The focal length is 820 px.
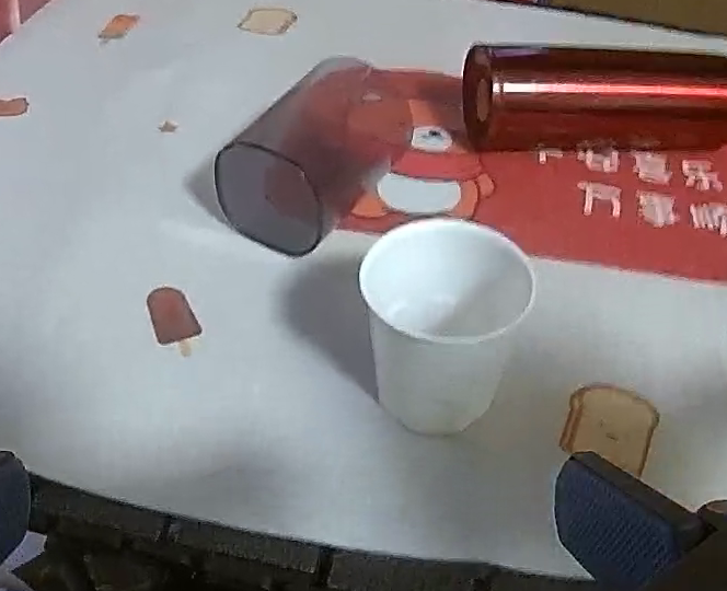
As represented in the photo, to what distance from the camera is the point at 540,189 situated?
0.46 m

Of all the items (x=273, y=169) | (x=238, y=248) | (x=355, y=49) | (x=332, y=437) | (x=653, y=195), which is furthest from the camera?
(x=355, y=49)

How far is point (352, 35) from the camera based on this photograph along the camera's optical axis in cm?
59.1

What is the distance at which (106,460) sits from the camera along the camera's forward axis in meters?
0.32

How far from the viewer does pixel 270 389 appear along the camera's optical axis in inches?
13.71

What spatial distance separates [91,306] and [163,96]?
19.7 cm

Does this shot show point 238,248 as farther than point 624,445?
Yes

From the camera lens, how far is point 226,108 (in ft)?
1.66

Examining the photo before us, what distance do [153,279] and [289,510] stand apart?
0.471 ft

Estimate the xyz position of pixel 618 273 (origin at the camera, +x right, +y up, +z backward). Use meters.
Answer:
(0.134, 0.011, -0.415)

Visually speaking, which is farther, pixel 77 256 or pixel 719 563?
pixel 77 256

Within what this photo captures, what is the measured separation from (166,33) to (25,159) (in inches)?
7.11

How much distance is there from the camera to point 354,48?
0.58 meters

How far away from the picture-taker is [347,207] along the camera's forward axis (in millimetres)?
412

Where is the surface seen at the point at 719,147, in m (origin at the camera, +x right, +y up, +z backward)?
(0.244, 0.098, -0.513)

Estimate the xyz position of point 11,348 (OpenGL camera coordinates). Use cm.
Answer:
(-16.1, -2.6, -35.2)

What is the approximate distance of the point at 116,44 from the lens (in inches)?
22.43

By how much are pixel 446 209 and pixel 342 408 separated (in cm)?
14.8

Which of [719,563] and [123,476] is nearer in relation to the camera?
[719,563]

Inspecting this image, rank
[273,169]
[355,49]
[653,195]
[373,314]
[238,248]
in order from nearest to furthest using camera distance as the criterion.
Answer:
[373,314] → [273,169] → [238,248] → [653,195] → [355,49]

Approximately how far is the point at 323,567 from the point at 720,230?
1.006 feet

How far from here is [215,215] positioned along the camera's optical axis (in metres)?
0.43
